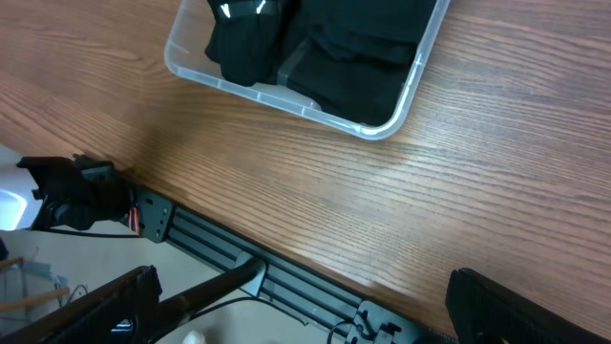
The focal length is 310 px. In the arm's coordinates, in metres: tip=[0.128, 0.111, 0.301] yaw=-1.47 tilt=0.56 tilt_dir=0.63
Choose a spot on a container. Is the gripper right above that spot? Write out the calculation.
Container: pixel (189, 63)
Going straight down, the gripper lands at: (378, 209)
Offset right in the picture ≈ -0.210 m
Offset up in the picture ≈ 0.174 m
Picture right, in the arm's axes = (cos(yaw), sin(yaw)) = (cos(-1.47), sin(-1.47)) = (0.101, -0.995)
Picture up, in the arm's axes = (-sin(yaw), cos(yaw)) = (0.995, 0.101)
Move = offset right * picture right + offset up * picture up = -0.210 * (0.101, -0.995) + 0.174 * (0.995, 0.101) = (0.152, 0.227) m
Goal = tip + move = (0.128, 0.111) + (0.152, 0.227) = (0.280, 0.338) m
Distance to move = sqrt(0.152^2 + 0.227^2) = 0.273 m
Lined up (within 0.02 m)? 0.273 >= 0.02, so no
